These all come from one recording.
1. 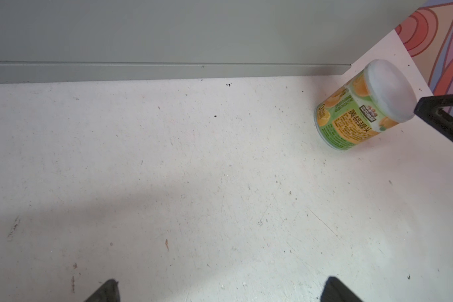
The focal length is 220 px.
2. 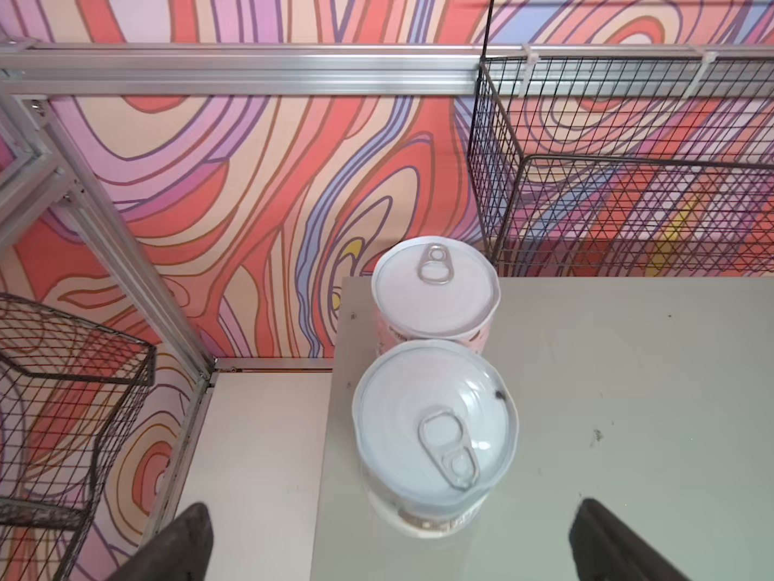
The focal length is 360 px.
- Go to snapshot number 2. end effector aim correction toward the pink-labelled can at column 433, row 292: right 2.8 centimeters and up 0.6 centimeters
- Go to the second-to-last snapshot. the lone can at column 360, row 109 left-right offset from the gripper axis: right 16.8 centimeters
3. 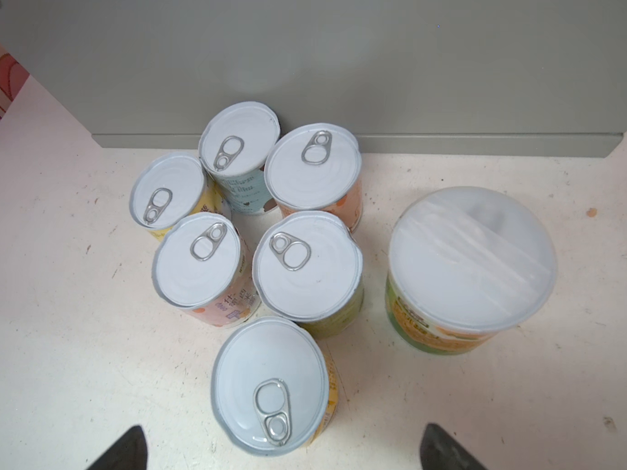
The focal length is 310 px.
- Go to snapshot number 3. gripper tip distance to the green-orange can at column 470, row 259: 12.6 centimeters
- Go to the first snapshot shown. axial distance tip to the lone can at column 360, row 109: 19.6 centimeters
